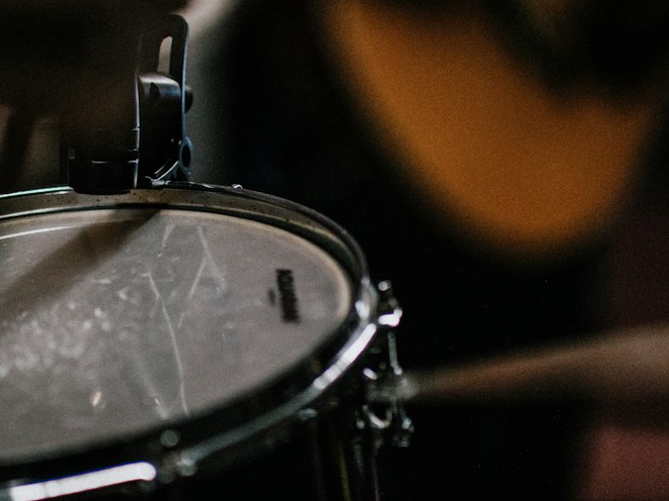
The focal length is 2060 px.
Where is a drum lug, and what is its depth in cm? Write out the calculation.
Location: (380, 374)
Opposite edges: (383, 445), (386, 282)
Span in pixels = sqrt((386 - 383)^2 + (445 - 282)^2) = 163 px
Real span: about 7.1 cm
Distance from the camera = focal length * real span / span in pixels = 2060 * 7.1 / 163 = 89.7 cm
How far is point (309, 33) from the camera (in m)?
1.48
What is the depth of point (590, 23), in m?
1.60
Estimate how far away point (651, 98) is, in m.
1.68
